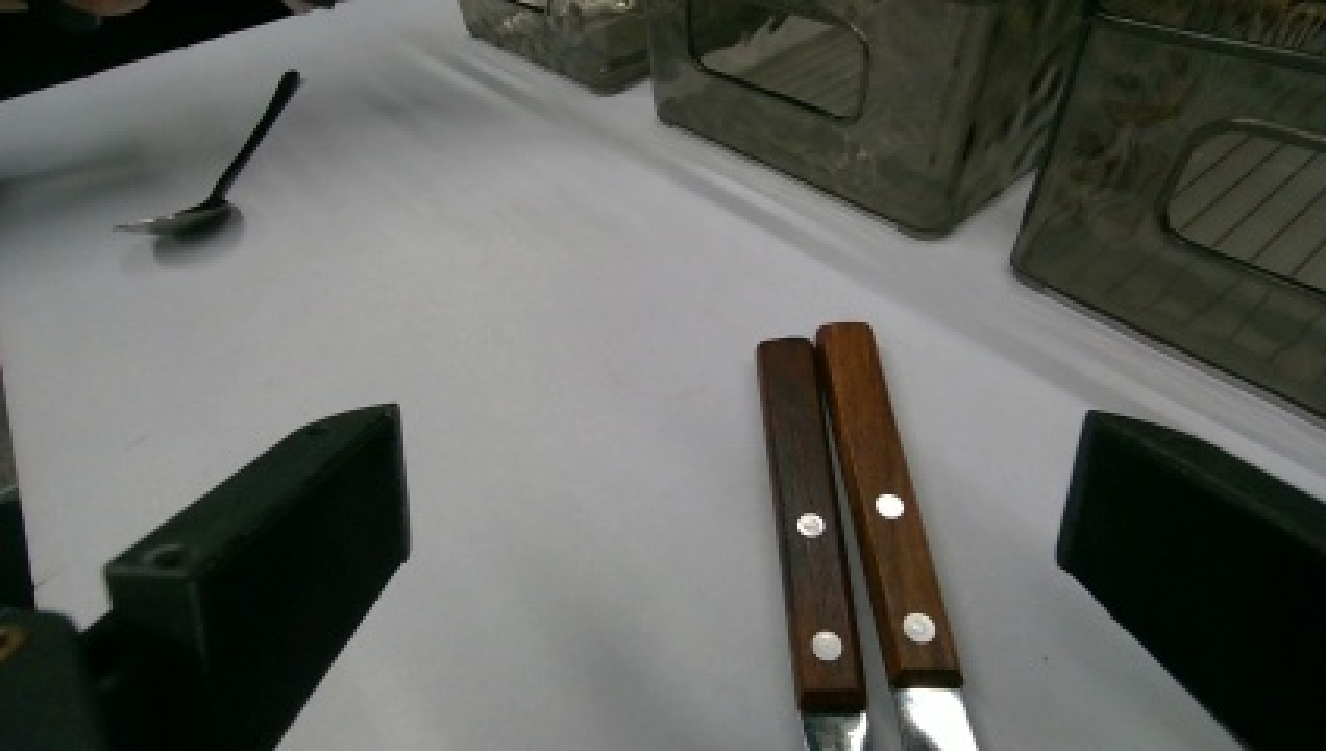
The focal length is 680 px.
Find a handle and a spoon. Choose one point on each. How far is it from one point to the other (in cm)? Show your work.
Handle: at (817, 586), depth ≈ 13.7 cm
Spoon: at (214, 211), depth ≈ 28.0 cm
Difference across the image ≈ 24.4 cm
Depth difference = 28.0 - 13.7 = 14.3 cm
Total distance = √(difference across the image² + depth difference²) = √(24.4² + 14.3²) = 28.3 cm
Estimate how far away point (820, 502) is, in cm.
15.0
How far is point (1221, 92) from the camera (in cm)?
14.3
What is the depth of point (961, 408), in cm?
17.6
